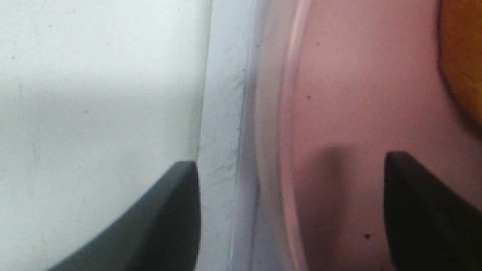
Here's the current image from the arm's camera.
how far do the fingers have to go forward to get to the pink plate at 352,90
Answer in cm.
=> ~4.4 centimeters
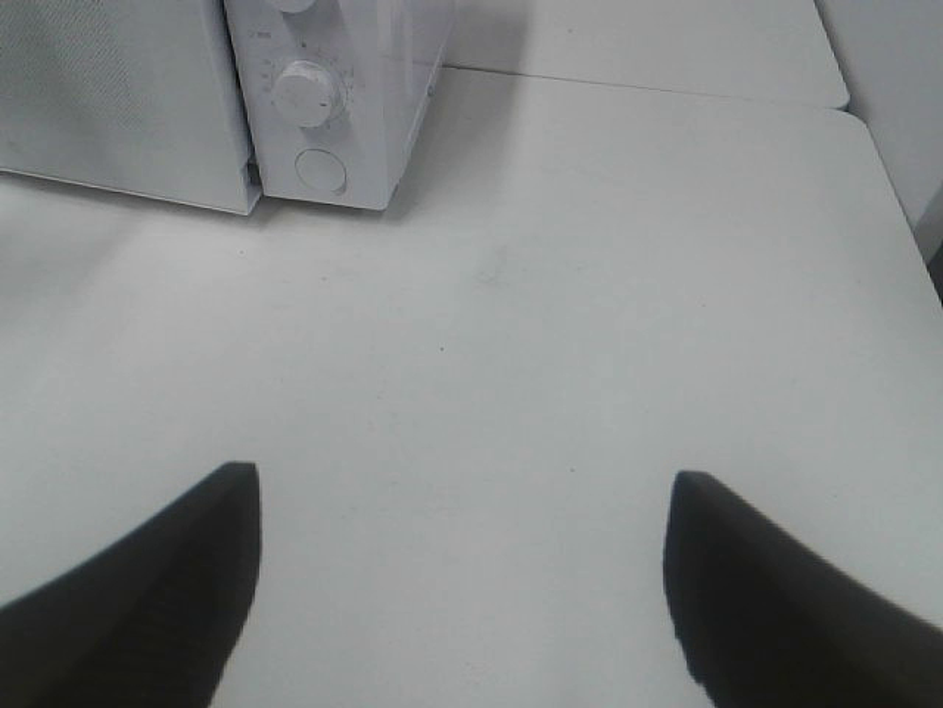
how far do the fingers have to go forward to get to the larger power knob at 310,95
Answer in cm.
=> ~37.5 centimeters
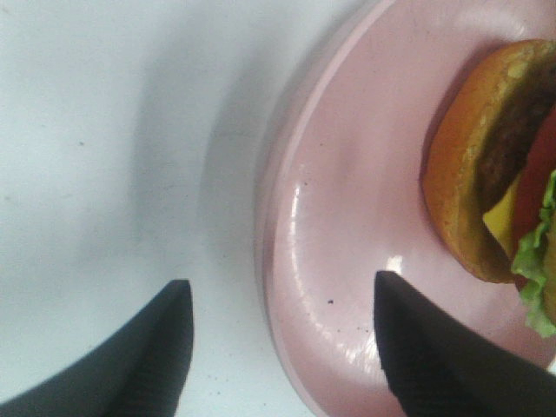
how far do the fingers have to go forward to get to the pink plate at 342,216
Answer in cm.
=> ~6.3 centimeters
